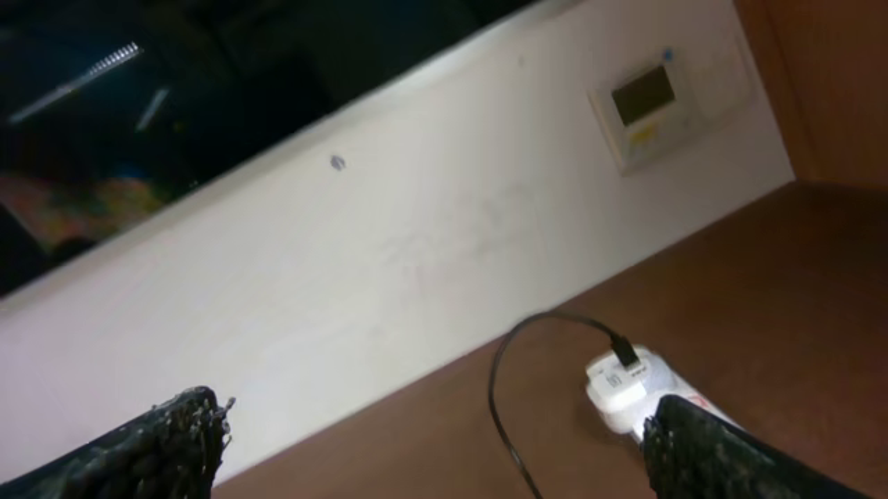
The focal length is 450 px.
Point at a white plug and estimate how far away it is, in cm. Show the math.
Position in the image: (627, 390)
Endpoints: (628, 433), (677, 377)
Apparent span = √((677 − 628)² + (433 − 377)²) = 74 px
True span ≈ 6.3 cm
Depth = focal length × true span / apparent span = 450 × 6.3 / 74 = 38.3 cm
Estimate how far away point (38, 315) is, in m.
0.60
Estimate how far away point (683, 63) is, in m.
0.61
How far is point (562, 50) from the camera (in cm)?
59.1
